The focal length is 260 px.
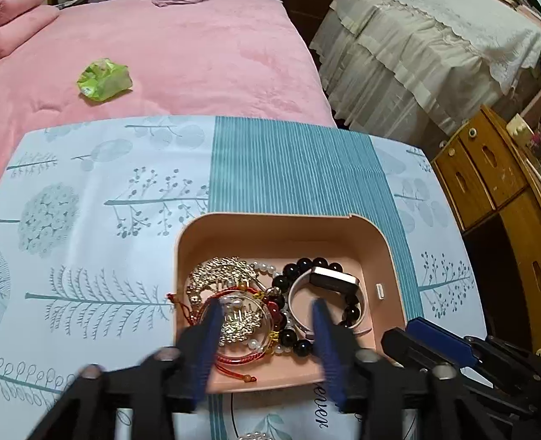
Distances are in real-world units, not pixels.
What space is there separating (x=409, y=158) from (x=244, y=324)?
36.5 cm

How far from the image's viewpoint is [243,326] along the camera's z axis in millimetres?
181

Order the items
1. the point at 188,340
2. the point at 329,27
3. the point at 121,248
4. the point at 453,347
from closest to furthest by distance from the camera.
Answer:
the point at 188,340, the point at 453,347, the point at 121,248, the point at 329,27

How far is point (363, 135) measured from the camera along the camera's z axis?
0.375 meters

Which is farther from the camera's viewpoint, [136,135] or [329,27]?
[329,27]

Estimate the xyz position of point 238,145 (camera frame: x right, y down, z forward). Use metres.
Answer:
(-0.037, -0.089, 0.301)

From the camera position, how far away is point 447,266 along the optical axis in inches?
11.32

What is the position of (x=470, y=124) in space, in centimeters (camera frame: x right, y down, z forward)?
(71.7, -35.8, 69.2)

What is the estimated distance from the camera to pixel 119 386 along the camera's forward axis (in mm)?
58

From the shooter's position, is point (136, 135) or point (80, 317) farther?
point (136, 135)

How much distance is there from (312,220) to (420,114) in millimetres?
947

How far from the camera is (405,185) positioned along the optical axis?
340 millimetres

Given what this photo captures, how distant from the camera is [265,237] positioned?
226 millimetres

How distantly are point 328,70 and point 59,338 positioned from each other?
74.08 inches

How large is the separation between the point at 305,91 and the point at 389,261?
554 mm

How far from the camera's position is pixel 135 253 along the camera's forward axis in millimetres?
208

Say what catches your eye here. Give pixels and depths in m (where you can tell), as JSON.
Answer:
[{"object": "green crumpled wrapper", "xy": [103, 80], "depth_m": 0.430}, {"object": "black bead bracelet", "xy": [299, 270]}, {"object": "gold ornament", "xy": [222, 275], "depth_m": 0.207}, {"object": "table", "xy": [94, 206], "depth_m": 0.220}, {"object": "pink jewelry box", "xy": [282, 228], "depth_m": 0.219}, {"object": "red string bracelet", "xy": [239, 360]}]

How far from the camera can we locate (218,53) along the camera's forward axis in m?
0.661
